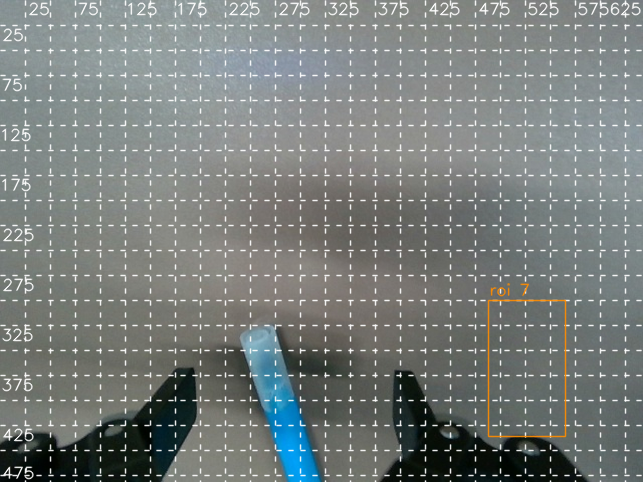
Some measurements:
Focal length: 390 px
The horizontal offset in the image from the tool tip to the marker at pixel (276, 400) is 0.010 meters to the left.
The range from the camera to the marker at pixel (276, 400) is 0.167 meters.
